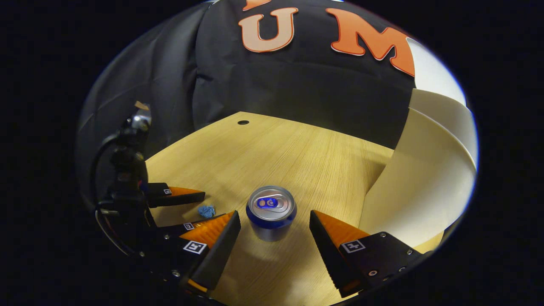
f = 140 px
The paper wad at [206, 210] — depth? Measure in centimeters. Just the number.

23.9

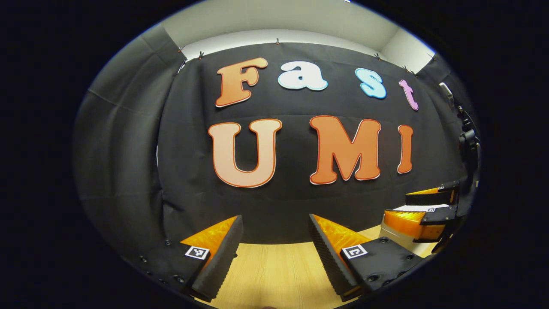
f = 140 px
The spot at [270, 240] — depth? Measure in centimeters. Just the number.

52.8

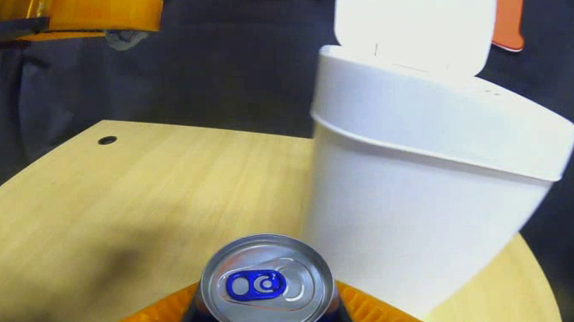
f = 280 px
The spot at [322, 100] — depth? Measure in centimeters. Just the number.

17.0

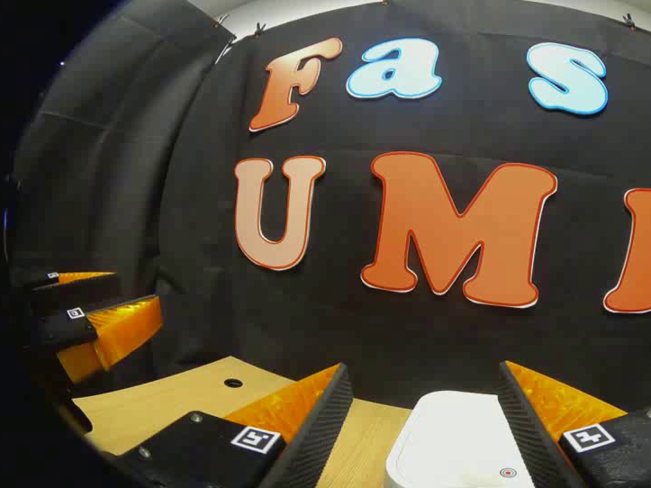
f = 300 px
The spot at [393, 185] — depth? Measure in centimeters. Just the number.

55.5

